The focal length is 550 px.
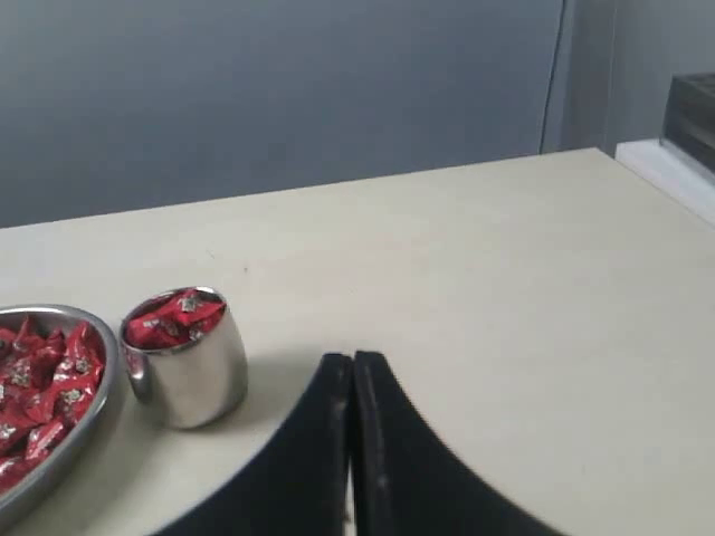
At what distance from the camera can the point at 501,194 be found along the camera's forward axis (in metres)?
0.617

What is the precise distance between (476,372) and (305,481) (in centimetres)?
33.7

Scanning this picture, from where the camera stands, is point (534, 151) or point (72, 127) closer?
point (72, 127)

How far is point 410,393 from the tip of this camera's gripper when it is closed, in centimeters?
27.1

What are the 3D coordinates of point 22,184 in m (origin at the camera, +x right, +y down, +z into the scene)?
(-0.547, -0.098, 0.914)

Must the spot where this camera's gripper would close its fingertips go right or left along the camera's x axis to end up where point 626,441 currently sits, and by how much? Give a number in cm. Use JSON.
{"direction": "right", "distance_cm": 16.1}

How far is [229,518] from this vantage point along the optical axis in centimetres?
6.1

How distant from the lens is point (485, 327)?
16.91 inches

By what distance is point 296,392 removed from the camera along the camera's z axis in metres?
0.388

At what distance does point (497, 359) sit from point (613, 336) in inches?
3.49

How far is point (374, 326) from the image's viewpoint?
0.442 m

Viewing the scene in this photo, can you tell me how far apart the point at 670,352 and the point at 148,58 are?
0.784m

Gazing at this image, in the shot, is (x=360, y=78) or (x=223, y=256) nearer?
(x=223, y=256)

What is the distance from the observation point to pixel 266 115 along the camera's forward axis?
0.907m

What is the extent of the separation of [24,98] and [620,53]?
927 millimetres

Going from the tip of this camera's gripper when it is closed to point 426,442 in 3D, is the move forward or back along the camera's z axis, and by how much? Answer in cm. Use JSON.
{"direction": "back", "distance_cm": 3.9}

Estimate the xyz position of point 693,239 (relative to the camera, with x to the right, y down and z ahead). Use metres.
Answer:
(0.306, -0.004, 0.505)

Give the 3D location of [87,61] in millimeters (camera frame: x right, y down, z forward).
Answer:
(-400, -272, 830)

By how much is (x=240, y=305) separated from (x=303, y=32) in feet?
1.730

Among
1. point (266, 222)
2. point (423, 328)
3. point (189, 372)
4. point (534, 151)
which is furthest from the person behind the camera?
point (534, 151)

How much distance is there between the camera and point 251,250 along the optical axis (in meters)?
0.566

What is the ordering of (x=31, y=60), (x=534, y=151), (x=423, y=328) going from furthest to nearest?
1. (x=534, y=151)
2. (x=31, y=60)
3. (x=423, y=328)

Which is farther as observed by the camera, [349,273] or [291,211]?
[291,211]

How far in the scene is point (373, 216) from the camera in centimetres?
60.6

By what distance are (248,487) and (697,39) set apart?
84.8cm

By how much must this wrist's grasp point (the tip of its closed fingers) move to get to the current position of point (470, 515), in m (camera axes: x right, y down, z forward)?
(0.013, -0.001, -0.058)

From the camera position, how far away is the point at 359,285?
0.494 m
